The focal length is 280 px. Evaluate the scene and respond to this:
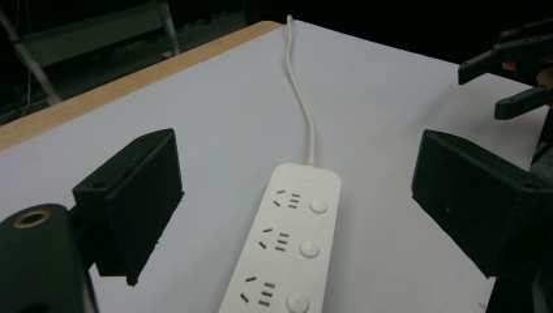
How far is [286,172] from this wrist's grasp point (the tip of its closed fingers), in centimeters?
17.0

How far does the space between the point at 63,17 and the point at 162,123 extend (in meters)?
1.632

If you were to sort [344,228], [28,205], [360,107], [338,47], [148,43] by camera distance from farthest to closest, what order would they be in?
[148,43] > [338,47] > [360,107] > [28,205] > [344,228]

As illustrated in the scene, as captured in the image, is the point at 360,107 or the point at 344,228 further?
the point at 360,107

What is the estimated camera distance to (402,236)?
26.4 cm

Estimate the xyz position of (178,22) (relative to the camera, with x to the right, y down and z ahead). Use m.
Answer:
(-0.742, -1.008, 2.119)

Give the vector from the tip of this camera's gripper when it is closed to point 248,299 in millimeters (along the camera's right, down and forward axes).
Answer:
(-30, 98, 85)

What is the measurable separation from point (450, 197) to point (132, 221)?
0.293 feet

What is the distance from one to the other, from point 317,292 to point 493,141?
1.034 ft

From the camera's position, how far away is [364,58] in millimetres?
531

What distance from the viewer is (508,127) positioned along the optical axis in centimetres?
37.9

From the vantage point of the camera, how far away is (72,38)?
1.409 metres

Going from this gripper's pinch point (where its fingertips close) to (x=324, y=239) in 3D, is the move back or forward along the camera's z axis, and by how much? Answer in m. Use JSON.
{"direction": "forward", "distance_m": 0.118}

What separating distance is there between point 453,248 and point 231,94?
35.1 centimetres

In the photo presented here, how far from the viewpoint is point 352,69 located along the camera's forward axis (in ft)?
1.635

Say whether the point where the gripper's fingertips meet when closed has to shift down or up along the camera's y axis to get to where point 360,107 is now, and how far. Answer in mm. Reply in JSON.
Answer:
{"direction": "up", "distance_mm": 74}

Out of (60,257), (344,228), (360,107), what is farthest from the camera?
(360,107)

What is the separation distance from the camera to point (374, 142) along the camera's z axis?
0.360 metres

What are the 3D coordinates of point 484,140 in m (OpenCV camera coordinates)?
(0.266, -0.021, 0.359)

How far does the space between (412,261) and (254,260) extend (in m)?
0.139

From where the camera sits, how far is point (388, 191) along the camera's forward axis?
303mm

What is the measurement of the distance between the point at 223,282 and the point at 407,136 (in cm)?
28.4

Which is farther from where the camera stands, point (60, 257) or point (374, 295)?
point (374, 295)

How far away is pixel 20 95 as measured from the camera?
1450 mm

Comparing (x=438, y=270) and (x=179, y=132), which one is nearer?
(x=438, y=270)

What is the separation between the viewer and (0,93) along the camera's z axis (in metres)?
1.396

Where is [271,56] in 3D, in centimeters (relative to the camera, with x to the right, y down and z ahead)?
(-0.9, -19.1, 54.0)
